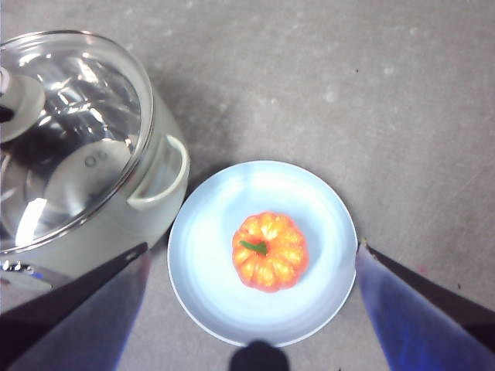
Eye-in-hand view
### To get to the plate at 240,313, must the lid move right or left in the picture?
right

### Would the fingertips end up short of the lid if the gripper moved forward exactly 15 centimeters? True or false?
true

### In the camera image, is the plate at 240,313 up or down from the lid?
down

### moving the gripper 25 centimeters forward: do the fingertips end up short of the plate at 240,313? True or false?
false

